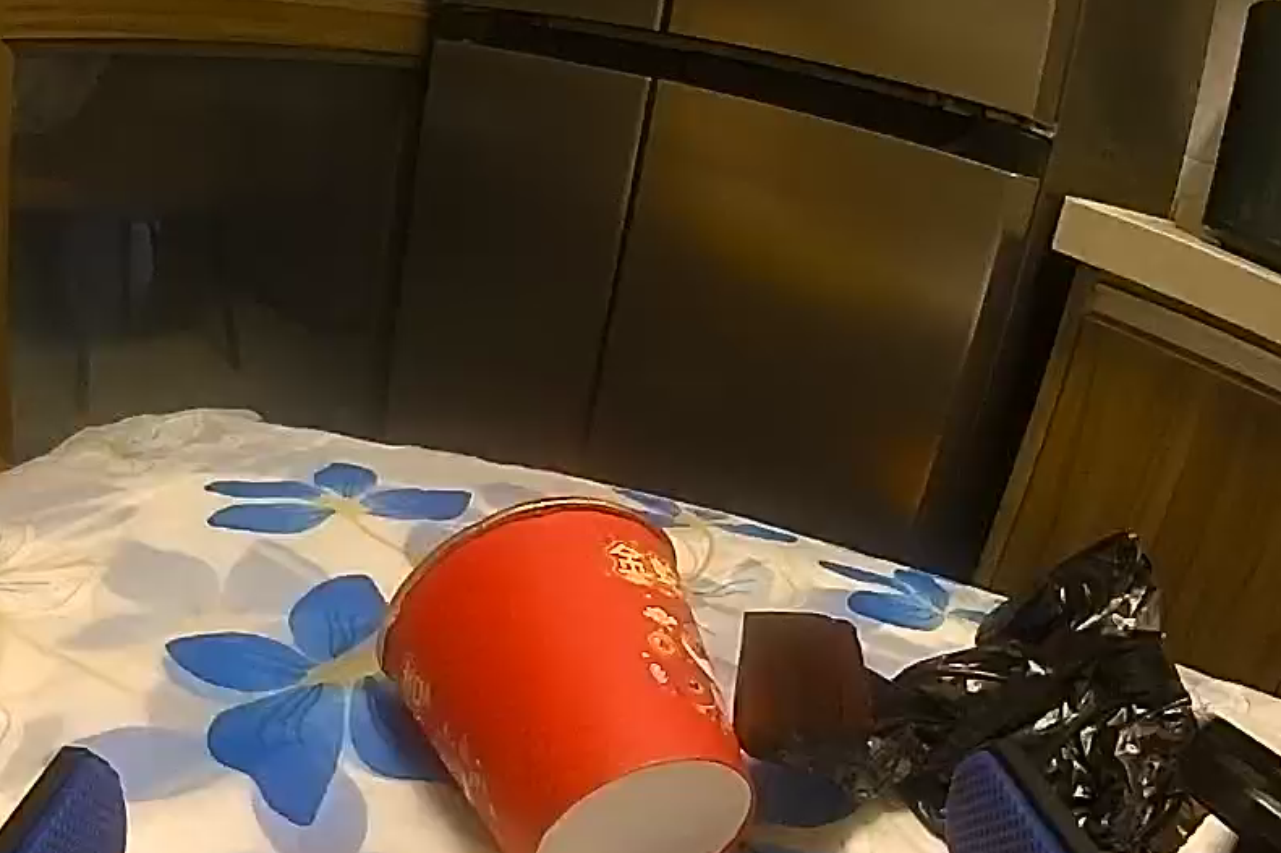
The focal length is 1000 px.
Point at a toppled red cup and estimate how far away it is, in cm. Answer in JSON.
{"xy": [567, 700], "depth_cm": 20.4}
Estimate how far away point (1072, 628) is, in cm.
24.8
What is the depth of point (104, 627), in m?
0.27
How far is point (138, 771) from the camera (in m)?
0.22
